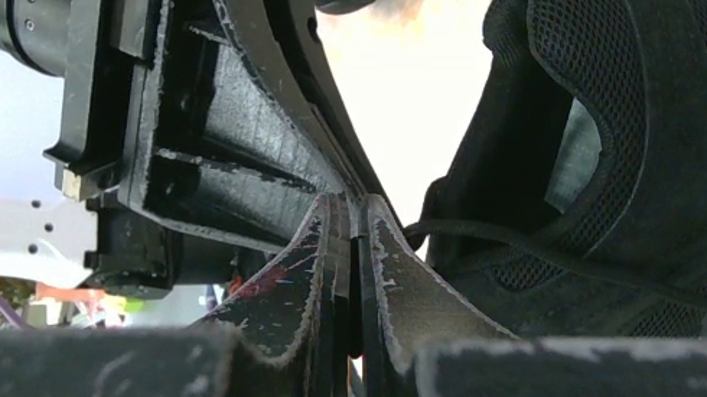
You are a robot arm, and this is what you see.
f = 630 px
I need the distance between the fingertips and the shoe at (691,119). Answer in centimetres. about 8.6 centimetres
